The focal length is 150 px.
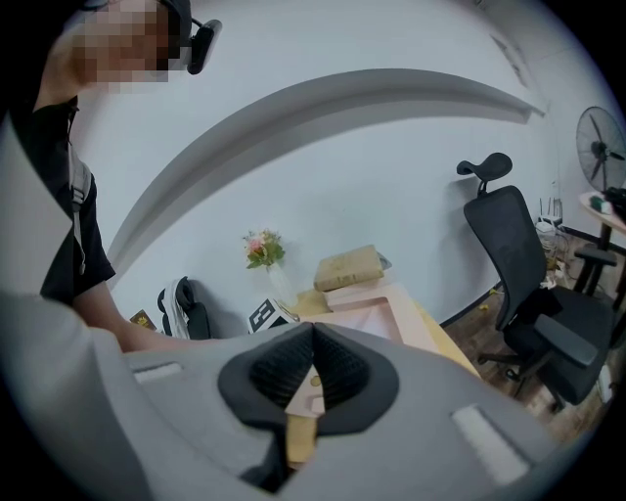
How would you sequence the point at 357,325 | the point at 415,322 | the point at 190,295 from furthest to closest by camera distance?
the point at 190,295 > the point at 357,325 > the point at 415,322

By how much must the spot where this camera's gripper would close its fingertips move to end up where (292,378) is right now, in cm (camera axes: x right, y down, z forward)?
(-0.7, 3.5, -2.5)

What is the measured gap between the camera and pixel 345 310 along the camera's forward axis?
1.548 ft

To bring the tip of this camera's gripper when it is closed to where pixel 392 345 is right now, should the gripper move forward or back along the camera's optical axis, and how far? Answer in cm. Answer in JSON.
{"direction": "back", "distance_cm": 3.6}

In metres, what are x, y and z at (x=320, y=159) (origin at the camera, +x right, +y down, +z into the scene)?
(0.027, -0.363, 0.538)

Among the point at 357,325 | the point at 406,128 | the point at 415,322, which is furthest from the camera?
the point at 406,128

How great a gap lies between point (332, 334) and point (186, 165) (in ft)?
2.602

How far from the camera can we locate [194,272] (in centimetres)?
68.5

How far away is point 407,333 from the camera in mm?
253

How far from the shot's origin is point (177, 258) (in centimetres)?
66.4

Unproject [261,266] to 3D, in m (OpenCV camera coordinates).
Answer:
(-0.243, 0.082, 0.667)

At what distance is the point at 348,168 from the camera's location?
21.59 inches

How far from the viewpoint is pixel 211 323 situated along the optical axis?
788 mm

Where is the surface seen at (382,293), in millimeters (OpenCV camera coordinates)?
(205, 130, 403)

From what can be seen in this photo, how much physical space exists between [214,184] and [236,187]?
0.373 feet

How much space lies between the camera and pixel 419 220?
604 mm

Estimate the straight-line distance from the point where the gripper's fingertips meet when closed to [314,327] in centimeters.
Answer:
1.0

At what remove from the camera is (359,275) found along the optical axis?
0.427 metres

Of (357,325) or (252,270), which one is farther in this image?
(252,270)

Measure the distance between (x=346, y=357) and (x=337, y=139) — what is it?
678 millimetres

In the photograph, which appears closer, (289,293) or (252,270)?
(289,293)

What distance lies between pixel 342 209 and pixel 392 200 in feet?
0.753

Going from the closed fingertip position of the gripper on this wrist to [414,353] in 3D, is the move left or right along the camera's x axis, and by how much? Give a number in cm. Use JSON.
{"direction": "right", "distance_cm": 6.0}

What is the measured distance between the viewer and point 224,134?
0.428 meters

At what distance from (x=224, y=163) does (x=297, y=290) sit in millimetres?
674

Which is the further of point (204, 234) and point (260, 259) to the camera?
point (204, 234)

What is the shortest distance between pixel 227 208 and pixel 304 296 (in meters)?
0.533
